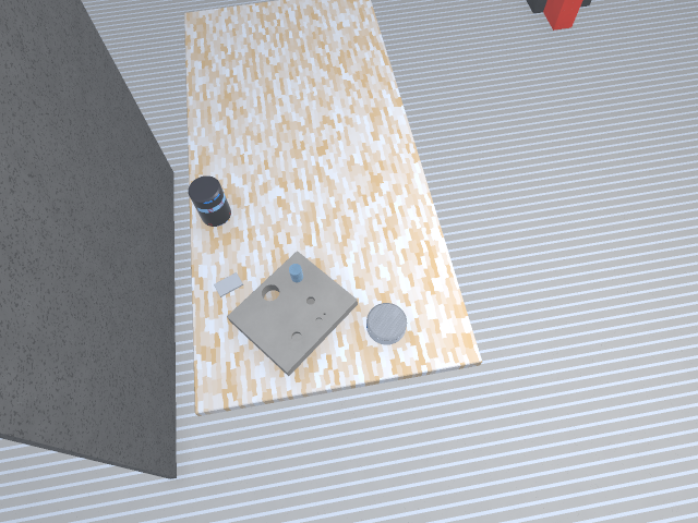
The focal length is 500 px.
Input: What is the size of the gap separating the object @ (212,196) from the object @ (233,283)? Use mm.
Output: 139
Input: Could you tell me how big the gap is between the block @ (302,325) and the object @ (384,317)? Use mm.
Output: 38
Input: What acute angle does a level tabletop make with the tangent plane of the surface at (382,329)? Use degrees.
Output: 0
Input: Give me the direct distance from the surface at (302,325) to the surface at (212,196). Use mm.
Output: 355
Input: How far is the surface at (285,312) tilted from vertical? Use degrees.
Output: 90
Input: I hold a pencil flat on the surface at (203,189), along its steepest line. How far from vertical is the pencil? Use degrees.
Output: 90
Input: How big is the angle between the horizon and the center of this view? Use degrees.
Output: 62
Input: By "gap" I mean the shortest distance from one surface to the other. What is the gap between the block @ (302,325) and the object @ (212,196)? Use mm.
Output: 198
